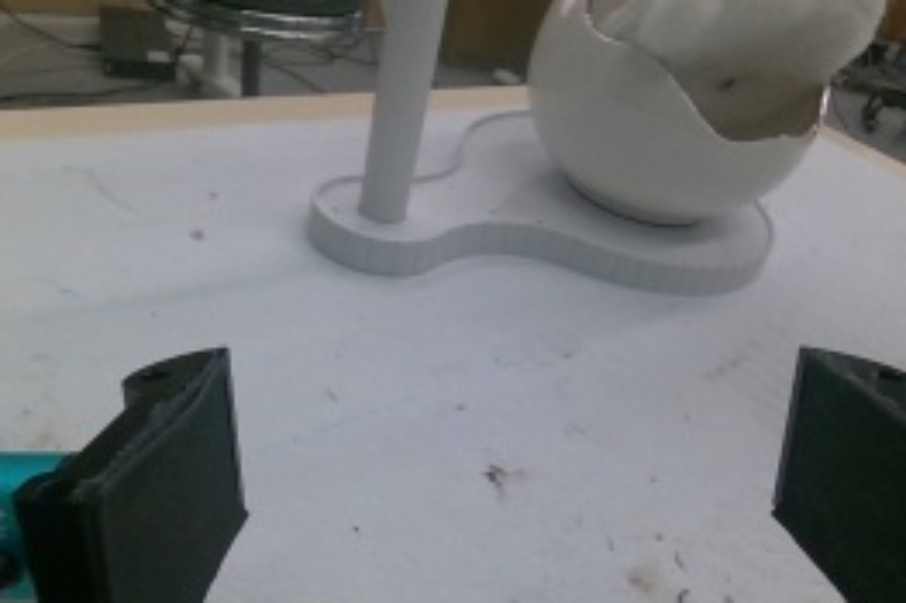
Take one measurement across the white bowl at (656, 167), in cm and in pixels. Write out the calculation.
Physical size ≈ 12.5 cm
Opposite edges: (530, 57), (781, 180)
Size in the image = √((781 - 530)² + (180 - 57)²) = 280 px
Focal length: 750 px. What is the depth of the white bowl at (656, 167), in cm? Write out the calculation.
Depth = focal length × physical size / size in the image = 750 × 12.5 / 280 = 33.5 cm
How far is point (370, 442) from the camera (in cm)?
22.8
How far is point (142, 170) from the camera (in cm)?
32.4
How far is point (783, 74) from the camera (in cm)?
31.7
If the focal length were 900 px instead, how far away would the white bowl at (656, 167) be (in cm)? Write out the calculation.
Depth = focal length × physical size / size in the image = 900 × 12.5 / 280 = 40.2 cm
